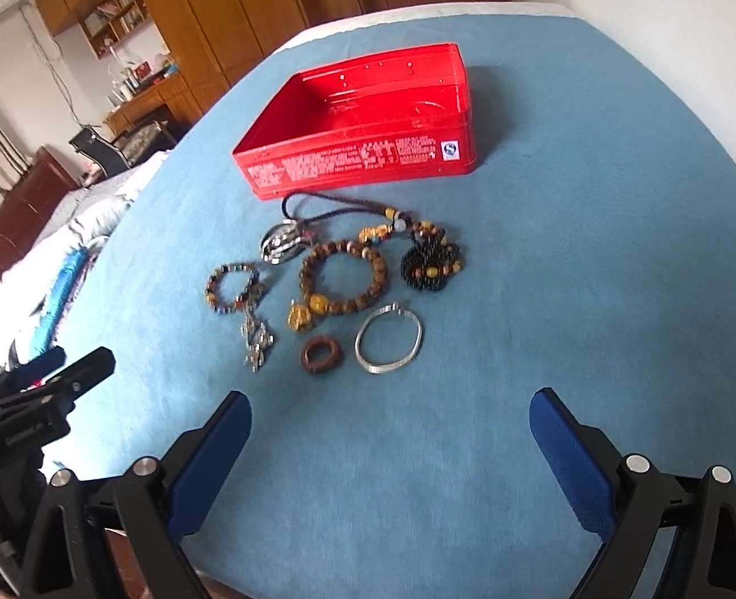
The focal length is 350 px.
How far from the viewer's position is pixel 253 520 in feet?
0.60

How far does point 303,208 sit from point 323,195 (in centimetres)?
2.6

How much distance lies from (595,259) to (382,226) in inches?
6.84

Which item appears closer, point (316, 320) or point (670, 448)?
point (670, 448)

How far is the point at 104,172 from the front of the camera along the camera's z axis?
1.89 meters

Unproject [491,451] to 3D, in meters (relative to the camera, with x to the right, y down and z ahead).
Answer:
(0.067, 0.085, 0.171)

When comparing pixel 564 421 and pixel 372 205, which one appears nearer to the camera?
pixel 564 421

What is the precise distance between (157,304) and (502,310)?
1.094 ft

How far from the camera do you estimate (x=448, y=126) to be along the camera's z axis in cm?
26.1

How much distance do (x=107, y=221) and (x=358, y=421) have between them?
150.3 cm

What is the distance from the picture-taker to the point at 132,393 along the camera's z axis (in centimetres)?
26.9

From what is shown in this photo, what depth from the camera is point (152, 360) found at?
0.930ft

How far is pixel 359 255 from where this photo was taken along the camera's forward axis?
0.28 metres

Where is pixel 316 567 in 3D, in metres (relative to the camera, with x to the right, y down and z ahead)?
(-0.033, 0.158, 0.158)

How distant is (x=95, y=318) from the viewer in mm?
359

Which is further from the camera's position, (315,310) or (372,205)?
(372,205)

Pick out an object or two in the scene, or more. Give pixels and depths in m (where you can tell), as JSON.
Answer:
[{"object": "open red tin", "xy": [333, 170], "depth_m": 0.322}, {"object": "small red-brown ring", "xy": [320, 354]}, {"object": "silver bangle", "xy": [388, 338]}, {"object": "multicolour bead bracelet", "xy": [232, 286]}, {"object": "brown wooden bead bracelet", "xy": [345, 275]}, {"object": "silver chain", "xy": [255, 340]}]

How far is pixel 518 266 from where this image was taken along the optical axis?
0.761 feet
